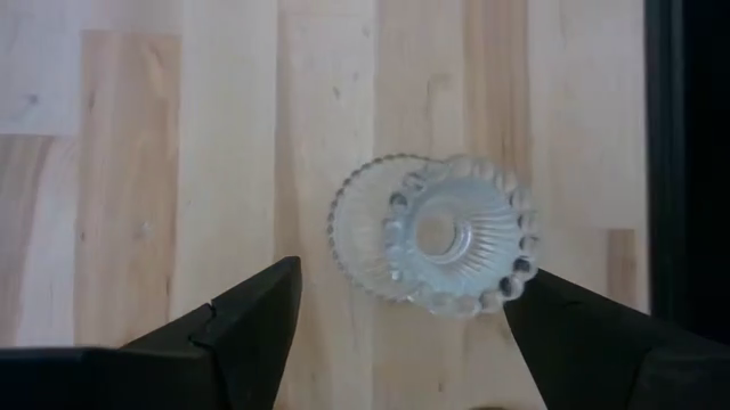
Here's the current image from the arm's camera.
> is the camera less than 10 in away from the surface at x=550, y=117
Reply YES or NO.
YES
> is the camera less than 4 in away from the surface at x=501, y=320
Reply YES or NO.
NO
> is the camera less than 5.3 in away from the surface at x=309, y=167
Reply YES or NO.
NO
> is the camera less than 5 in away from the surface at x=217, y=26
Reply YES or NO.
NO
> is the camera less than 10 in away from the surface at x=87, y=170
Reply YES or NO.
YES
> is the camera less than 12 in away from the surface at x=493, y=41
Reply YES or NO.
YES
